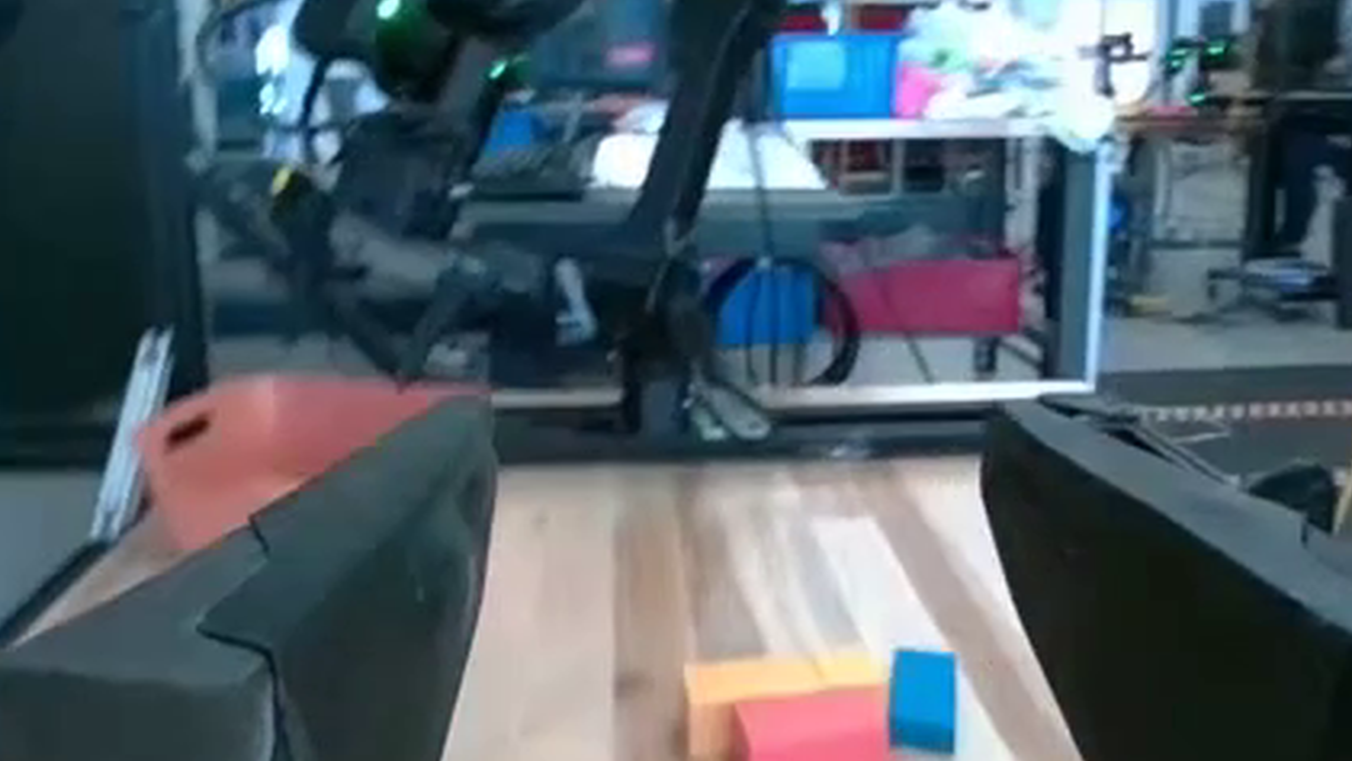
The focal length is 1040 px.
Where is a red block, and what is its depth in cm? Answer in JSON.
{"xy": [814, 736], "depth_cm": 43.2}
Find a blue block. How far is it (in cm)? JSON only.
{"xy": [923, 672], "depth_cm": 49.7}
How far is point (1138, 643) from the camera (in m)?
0.080
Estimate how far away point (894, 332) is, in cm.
324.9
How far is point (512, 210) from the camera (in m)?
1.241
